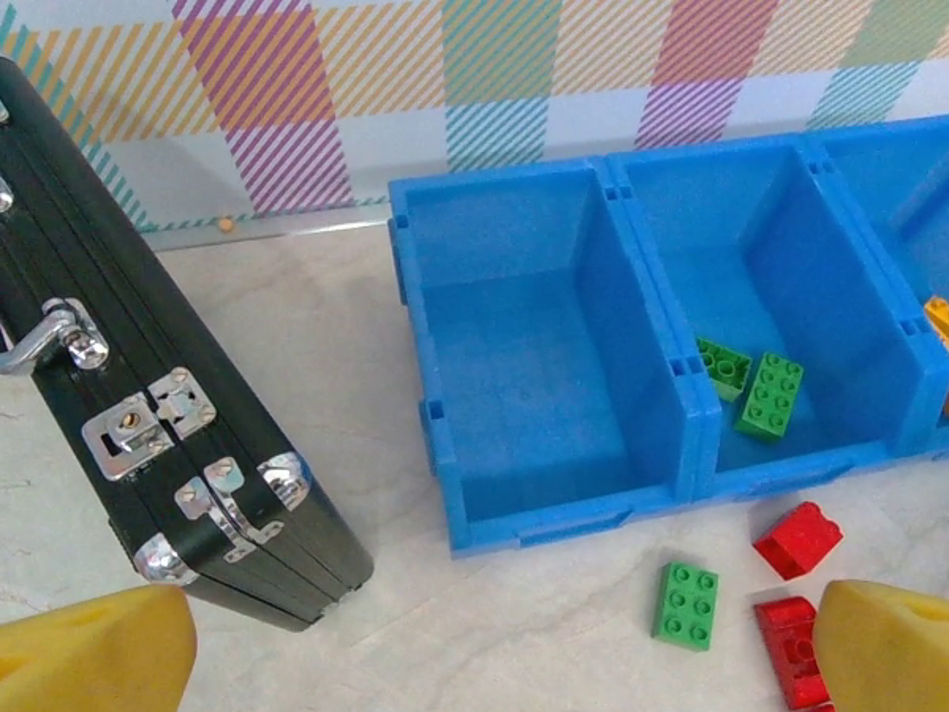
The sideways correction needed to align the end effector with the black bar at (176, 429) is 11.5 cm to the left.
The estimated depth of the black bar at (176, 429) from the camera is 22.0 cm.
